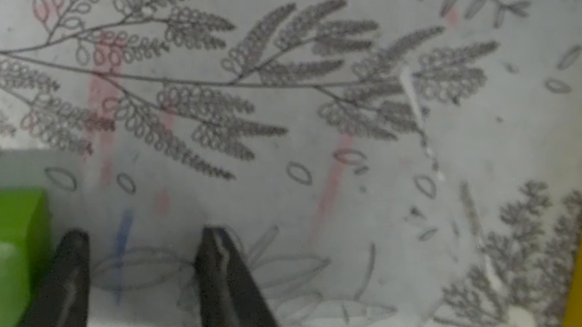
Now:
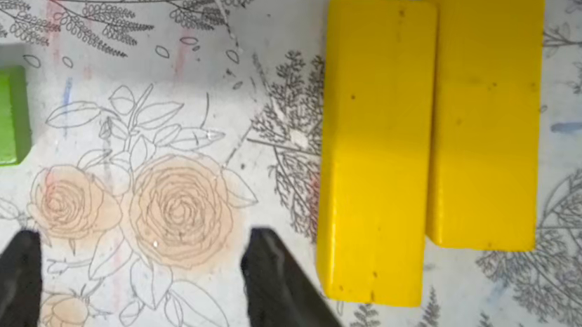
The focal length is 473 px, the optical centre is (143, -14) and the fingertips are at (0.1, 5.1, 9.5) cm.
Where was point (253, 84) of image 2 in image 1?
[456, 233]
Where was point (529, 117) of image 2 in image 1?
out of view
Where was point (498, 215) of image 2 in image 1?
out of view
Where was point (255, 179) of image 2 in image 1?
out of view
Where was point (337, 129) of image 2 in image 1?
out of view
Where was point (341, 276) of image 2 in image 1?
out of view
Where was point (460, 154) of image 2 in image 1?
out of view
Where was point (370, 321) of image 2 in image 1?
out of view
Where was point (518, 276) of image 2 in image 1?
out of view
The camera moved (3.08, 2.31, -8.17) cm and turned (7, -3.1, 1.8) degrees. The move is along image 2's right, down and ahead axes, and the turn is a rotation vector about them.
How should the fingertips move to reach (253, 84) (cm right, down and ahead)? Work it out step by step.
Match in image 1: (456, 233)
Lens distortion: small
Corrected for the turn = (456, 233) rotated by (-7, 3.1, -1.8) degrees = (530, 312)
Disparity in x = 530 - 253 = 277 px
Pixels from centre = 530 - 143 = 387 px
Depth = (focal length · move right - pixels from centre · move ahead) / disparity = (473 · 3.08 - 387 · (-8.17)) / 277 = (1456.84 - (-3161.79)) / 277 = 4618.63 / 277 = 16.7 cm
Right of the camera ≈ 3.9 cm
Down from the camera ≈ 3.2 cm
Offset = (right, down, depth) - fingertips = (3.9, 3.2, 16.7) - (0.1, 5.1, 9.5) = (3.8, -1.9, 7.2) cm
Between the fingers? no
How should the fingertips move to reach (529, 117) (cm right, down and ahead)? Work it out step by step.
Match in image 1: out of view, so can't triangulate
Estimated depth ≈ 14.5 cm
Right of the camera ≈ 11.9 cm
Down from the camera ≈ 3.8 cm
Offset = (right, down, depth) - fingertips = (11.9, 3.8, 14.5) - (0.1, 5.1, 9.5) = (11.8, -1.3, 5.0) cm
Between the fingers? no
